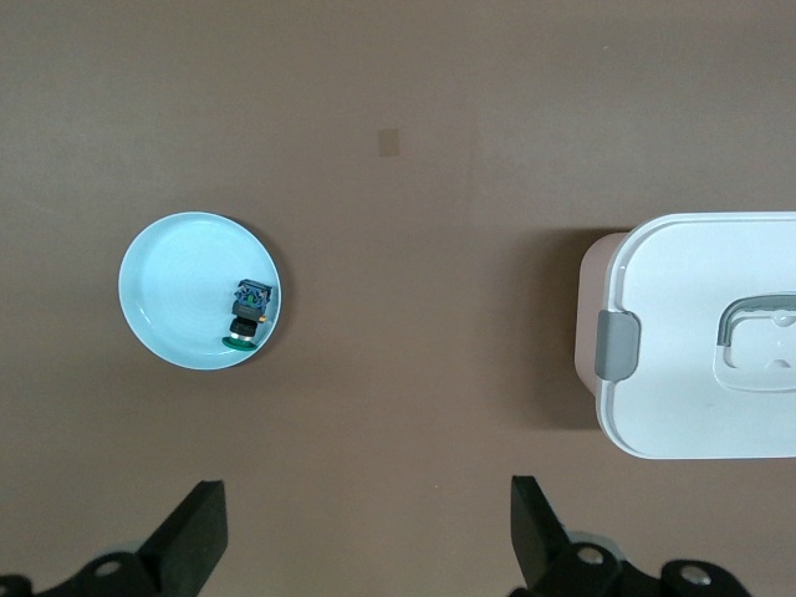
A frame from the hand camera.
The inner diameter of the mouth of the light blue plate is 17.3 centimetres.
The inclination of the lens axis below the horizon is 80°.
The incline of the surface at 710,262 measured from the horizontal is 4°.
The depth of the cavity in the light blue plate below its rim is 1.3 centimetres.
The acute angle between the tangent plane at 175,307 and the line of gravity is 89°.
